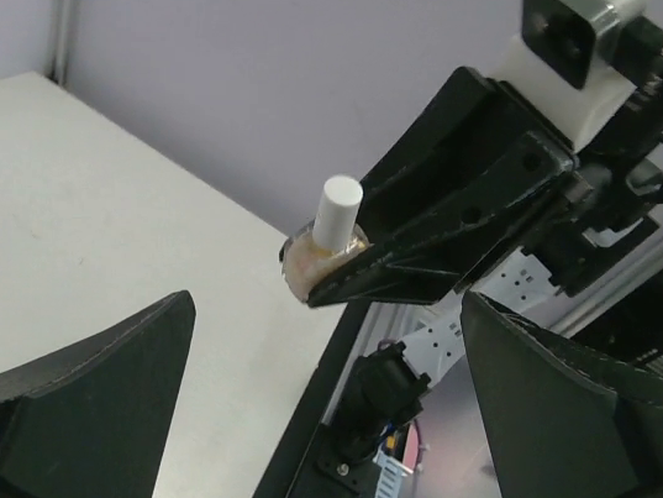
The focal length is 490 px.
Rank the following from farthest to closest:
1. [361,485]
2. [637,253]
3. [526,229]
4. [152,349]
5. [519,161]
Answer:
[637,253]
[361,485]
[526,229]
[519,161]
[152,349]

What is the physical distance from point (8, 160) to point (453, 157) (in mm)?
706

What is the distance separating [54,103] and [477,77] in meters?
0.827

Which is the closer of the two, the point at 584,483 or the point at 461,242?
the point at 584,483

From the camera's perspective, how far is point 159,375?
0.401ft

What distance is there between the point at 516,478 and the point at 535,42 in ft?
0.603

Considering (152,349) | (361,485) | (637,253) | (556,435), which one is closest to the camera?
(556,435)

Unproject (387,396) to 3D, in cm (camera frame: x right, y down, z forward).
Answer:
(6.4, 17.1, 56.4)

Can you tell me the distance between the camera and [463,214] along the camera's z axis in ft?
0.709

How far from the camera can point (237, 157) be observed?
876 mm

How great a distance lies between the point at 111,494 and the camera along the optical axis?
96 mm

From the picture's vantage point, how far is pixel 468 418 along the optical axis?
76.3cm

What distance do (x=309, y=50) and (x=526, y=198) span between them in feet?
2.004

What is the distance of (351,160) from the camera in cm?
80.9

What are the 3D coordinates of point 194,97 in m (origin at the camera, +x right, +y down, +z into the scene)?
(-0.240, -0.265, 0.842)

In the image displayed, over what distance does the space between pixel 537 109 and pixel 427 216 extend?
0.073 meters

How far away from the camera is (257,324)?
2.303 feet

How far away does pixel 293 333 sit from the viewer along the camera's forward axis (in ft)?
2.368

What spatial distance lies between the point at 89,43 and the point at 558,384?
38.71 inches

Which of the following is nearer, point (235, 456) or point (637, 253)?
point (235, 456)

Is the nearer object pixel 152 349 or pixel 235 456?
pixel 152 349

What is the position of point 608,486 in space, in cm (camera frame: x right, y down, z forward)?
(4.1, 3.5, 7.1)

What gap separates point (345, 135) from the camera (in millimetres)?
790
